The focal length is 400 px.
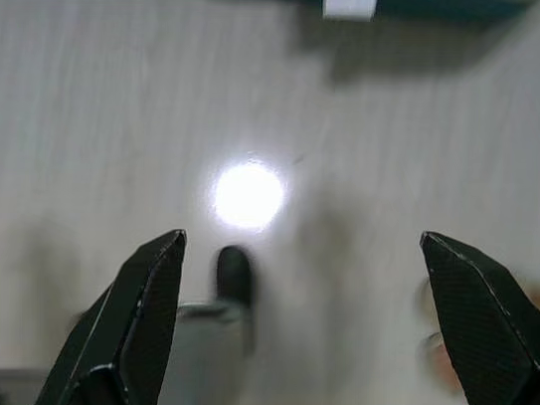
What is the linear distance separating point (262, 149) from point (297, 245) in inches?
6.58

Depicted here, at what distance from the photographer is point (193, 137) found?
2.183 feet

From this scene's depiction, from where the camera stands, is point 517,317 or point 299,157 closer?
point 517,317

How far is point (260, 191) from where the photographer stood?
2.168 ft

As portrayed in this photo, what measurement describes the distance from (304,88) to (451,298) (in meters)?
0.601

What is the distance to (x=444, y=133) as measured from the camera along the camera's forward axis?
657mm

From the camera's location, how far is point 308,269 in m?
0.661

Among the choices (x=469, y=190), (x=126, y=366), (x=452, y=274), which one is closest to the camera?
(x=126, y=366)

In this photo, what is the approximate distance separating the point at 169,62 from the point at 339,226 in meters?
0.391

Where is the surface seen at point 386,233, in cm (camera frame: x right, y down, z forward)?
(18.9, 5.0, 65.6)

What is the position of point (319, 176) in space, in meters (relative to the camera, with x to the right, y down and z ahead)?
(0.081, -0.042, 0.659)

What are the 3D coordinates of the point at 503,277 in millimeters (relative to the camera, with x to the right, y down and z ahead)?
(49, 16, 85)

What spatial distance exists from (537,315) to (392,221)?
0.598 meters

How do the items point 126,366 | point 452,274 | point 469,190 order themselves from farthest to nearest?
point 469,190 → point 452,274 → point 126,366

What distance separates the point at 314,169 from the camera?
2.162ft

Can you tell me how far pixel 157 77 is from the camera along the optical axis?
26.26 inches

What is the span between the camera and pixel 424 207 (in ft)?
2.139

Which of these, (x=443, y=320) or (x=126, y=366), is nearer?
(x=126, y=366)

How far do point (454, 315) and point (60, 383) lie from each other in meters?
0.083

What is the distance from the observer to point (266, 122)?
661 mm

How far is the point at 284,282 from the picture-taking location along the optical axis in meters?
0.661

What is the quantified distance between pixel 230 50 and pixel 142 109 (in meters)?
0.176
